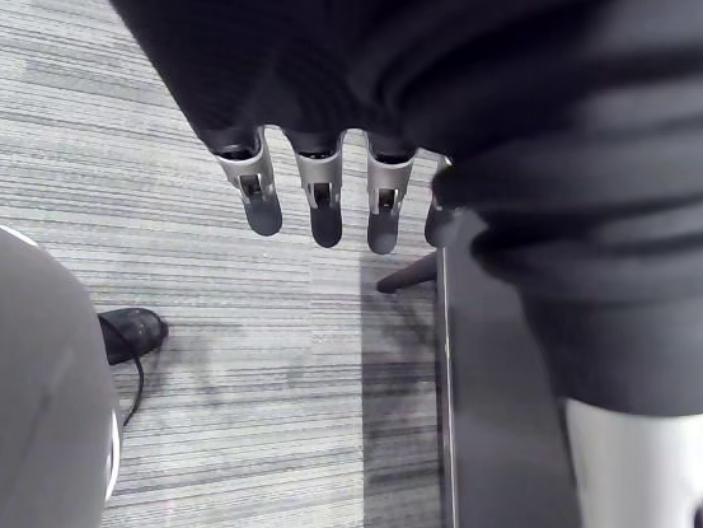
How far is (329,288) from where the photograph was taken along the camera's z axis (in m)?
0.63

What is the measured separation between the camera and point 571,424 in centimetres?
5.8

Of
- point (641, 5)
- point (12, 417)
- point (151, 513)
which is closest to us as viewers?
point (641, 5)

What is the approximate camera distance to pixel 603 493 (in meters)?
0.06

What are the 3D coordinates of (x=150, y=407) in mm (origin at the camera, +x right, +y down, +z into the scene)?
(-267, 192, 510)

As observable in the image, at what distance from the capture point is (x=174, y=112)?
0.59 metres

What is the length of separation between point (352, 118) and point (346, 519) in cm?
64.8

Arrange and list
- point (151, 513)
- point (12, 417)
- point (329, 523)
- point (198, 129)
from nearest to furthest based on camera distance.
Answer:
point (198, 129)
point (12, 417)
point (151, 513)
point (329, 523)

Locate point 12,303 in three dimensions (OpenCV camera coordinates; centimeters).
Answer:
(-14.9, 1.8, 17.2)

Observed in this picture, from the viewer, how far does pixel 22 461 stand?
0.520 ft

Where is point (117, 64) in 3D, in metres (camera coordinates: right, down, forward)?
(-0.335, -0.285, 0.578)

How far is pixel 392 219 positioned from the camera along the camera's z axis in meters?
0.17

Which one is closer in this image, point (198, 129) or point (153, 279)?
point (198, 129)

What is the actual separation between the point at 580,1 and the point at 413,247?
26.25 inches

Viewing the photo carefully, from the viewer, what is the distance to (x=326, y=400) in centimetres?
59.4

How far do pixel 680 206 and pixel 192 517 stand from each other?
2.049 feet

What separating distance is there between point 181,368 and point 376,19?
0.56 m

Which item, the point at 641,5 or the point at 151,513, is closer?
the point at 641,5

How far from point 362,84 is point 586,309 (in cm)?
4.9

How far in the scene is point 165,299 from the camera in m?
0.54

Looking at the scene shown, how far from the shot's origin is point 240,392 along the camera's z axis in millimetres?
552

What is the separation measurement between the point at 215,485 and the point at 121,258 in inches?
13.16

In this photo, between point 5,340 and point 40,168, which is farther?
point 40,168
